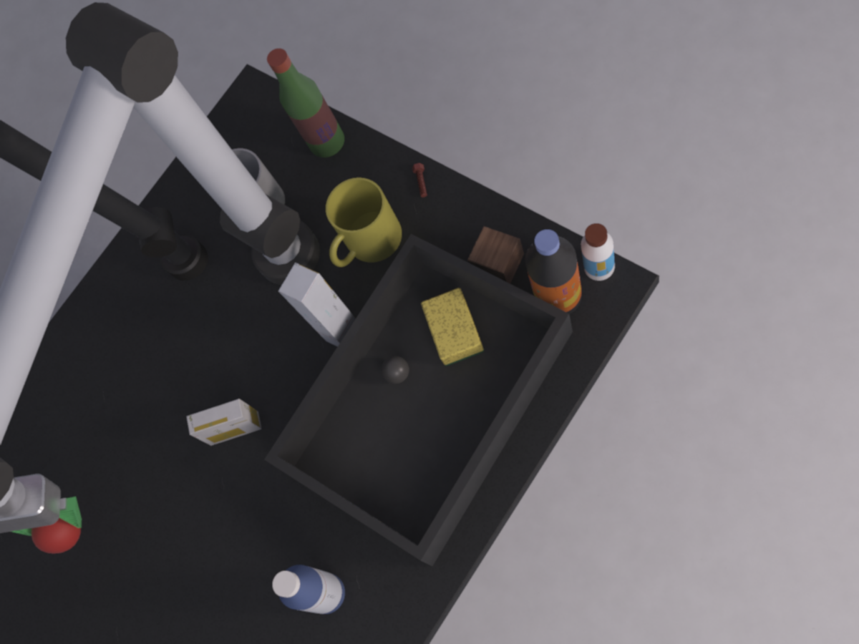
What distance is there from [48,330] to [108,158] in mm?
612

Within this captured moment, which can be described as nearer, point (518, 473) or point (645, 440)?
point (518, 473)

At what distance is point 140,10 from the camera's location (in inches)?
105.06

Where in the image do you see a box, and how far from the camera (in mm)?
(224, 422), 1335 mm

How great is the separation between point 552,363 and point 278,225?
432mm

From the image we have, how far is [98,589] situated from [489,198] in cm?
81.1

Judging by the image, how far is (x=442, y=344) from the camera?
1.35 metres

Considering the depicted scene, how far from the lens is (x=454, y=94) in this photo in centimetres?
236.7

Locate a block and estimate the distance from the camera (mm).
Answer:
(497, 254), 1355 mm

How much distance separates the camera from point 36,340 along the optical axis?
1059 millimetres

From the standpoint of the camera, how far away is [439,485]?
1315mm

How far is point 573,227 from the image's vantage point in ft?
7.16

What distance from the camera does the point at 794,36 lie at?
2.23 m

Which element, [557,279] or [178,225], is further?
[178,225]

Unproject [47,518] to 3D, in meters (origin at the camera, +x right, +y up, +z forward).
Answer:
(-0.486, -0.250, 1.211)

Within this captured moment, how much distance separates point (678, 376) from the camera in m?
2.02

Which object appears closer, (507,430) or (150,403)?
(507,430)

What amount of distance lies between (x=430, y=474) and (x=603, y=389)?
2.660ft

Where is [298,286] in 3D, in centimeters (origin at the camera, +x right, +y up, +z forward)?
(-16.9, 4.6, 123.2)
